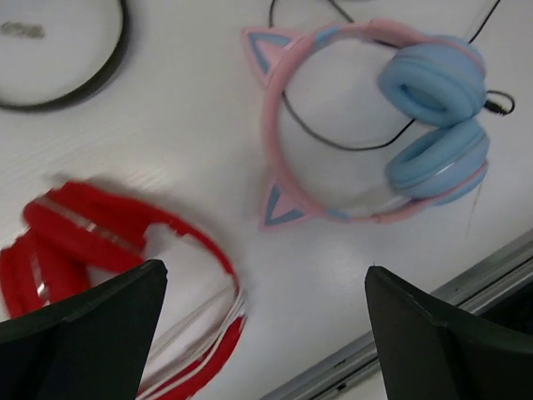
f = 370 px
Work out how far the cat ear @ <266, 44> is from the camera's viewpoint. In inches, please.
Approximately 12.1 inches.
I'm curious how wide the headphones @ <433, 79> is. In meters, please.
Approximately 0.185 meters.
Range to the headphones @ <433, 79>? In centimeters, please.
Approximately 29.8 centimeters.
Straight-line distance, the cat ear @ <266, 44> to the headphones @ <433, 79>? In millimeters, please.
Approximately 141 millimeters.
